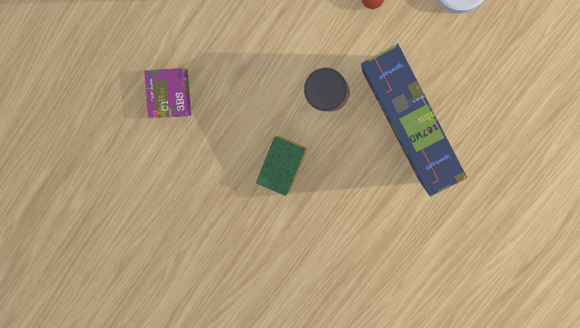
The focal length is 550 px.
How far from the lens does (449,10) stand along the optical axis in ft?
2.949

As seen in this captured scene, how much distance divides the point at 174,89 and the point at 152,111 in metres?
0.055

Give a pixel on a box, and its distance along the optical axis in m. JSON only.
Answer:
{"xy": [167, 93], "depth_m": 0.966}

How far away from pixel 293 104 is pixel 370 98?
13.5 centimetres

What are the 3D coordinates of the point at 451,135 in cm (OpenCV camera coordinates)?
(27.8, -4.9, 92.7)

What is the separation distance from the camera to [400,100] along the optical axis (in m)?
0.774

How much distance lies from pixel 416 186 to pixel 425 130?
194mm

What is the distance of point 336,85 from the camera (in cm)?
82.8

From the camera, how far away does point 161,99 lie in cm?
96.9

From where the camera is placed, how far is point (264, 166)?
941mm

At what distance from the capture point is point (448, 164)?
2.533 feet

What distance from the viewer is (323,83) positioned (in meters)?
0.830

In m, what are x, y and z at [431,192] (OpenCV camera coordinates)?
(0.205, 0.041, 0.779)

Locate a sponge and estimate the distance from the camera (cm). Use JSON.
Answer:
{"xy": [281, 165], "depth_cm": 93.6}

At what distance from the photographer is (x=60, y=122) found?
102.8 cm
